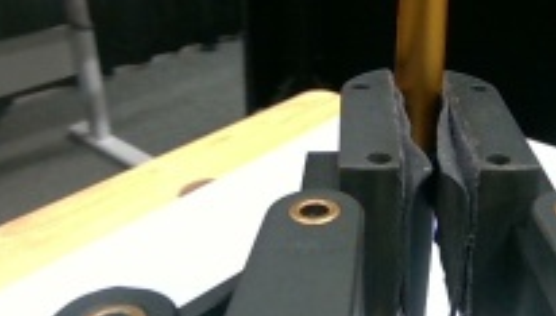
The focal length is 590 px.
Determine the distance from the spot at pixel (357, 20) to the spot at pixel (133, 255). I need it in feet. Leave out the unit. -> 3.8
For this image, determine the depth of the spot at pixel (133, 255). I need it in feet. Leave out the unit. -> 1.4
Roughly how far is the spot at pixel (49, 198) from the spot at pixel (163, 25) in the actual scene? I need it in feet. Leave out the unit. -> 3.5
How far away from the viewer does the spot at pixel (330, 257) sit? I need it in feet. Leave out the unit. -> 0.2
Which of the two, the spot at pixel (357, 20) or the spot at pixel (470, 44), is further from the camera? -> spot at pixel (357, 20)
